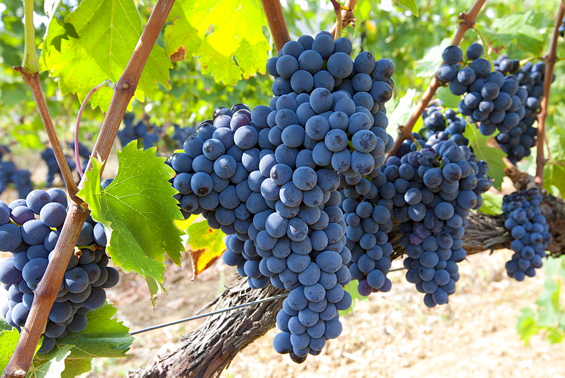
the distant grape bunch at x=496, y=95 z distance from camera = 0.526 m
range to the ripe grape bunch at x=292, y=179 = 0.376 m
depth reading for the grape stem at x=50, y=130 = 0.352 m
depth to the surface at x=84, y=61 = 0.488 m
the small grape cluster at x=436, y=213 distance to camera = 0.499 m
